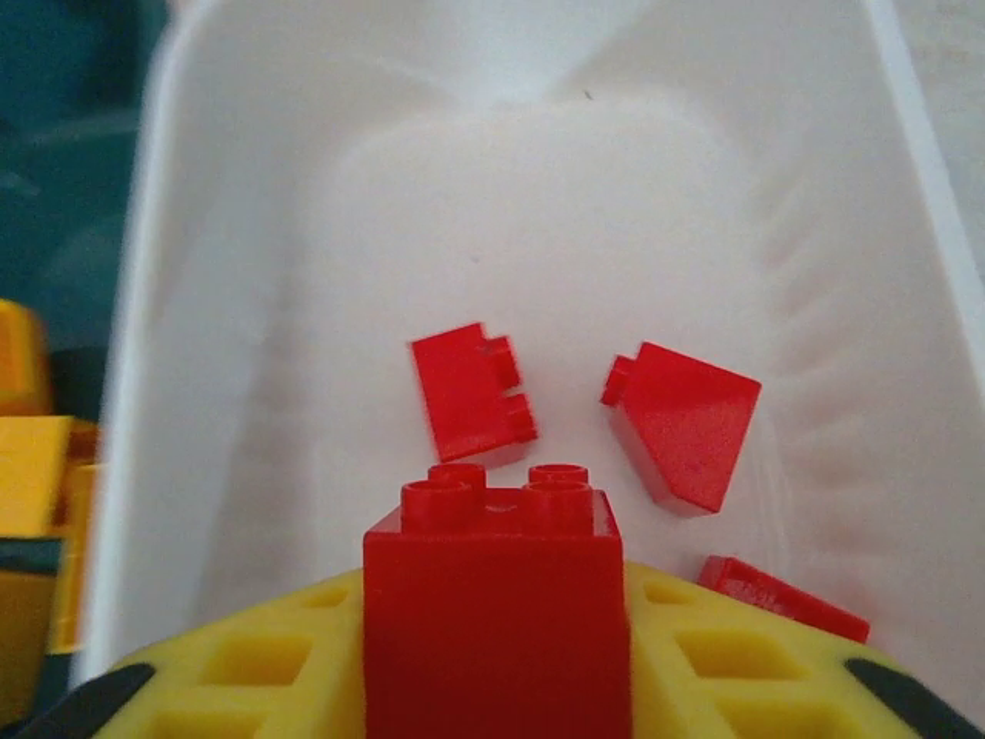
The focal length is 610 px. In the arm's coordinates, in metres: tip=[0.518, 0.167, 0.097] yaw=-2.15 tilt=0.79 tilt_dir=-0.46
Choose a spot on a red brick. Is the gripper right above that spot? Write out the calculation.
Red brick: at (494, 615)
Spot straight below the gripper: (494, 599)
Offset right in the image ≈ 0.003 m
Offset up in the image ≈ -0.001 m
Image right, in the arm's axes = (cos(yaw), sin(yaw)) = (cos(-2.15), sin(-2.15)) = (-0.547, -0.837)
Image up, in the arm's axes = (-sin(yaw), cos(yaw)) = (0.837, -0.547)
Move = offset right × image right + offset up × image up = 0.003 × (-0.547, -0.837) + (-0.001) × (0.837, -0.547) = (-0.002, -0.002) m
Target = tip + move = (0.518, 0.167) + (-0.002, -0.002) = (0.516, 0.165) m
Length of the move = √((-0.002)² + (-0.002)²) = 0.003 m
Lined up (within 0.02 m)? 0.003 < 0.02, so yes
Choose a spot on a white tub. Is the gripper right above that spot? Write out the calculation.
White tub: at (216, 308)
Spot straight below the gripper: (494, 599)
Offset right in the image ≈ -0.071 m
Offset up in the image ≈ 0.066 m
Image right, in the arm's axes = (cos(yaw), sin(yaw)) = (cos(-2.15), sin(-2.15)) = (-0.547, -0.837)
Image up, in the arm's axes = (-sin(yaw), cos(yaw)) = (0.837, -0.547)
Move = offset right × image right + offset up × image up = -0.071 × (-0.547, -0.837) + 0.066 × (0.837, -0.547) = (0.094, 0.023) m
Target = tip + move = (0.518, 0.167) + (0.094, 0.023) = (0.612, 0.190) m
Length of the move = √(0.094² + 0.023²) = 0.097 m
Lined up (within 0.02 m)? 0.097 ≥ 0.02, so no
